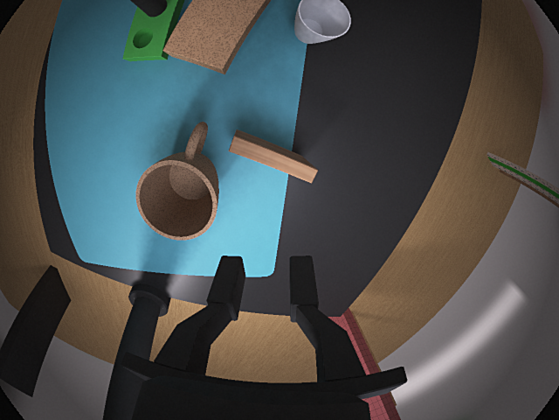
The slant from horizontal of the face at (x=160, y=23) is 0 deg.
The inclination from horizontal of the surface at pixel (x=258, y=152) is 0 deg.
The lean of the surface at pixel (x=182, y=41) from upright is 90 deg.
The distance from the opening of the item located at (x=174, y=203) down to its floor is 77mm.
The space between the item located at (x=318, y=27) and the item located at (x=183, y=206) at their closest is 139mm.
